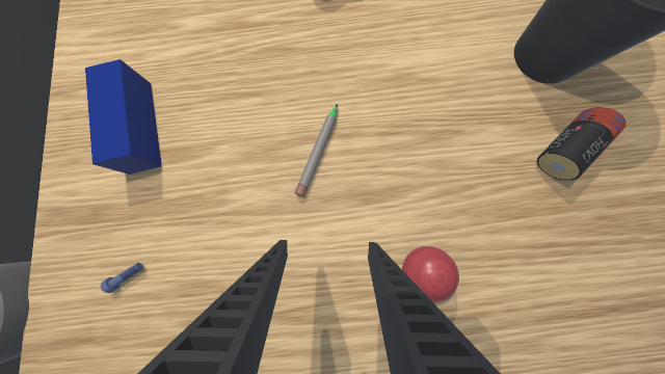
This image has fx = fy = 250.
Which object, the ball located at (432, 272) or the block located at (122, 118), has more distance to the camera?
the block
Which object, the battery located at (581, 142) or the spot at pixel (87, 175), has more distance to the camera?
the spot at pixel (87, 175)
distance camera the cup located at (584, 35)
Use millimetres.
189 mm
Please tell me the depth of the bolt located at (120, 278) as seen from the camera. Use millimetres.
216 mm
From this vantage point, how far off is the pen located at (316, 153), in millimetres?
232 mm
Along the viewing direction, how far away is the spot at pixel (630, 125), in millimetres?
240 mm
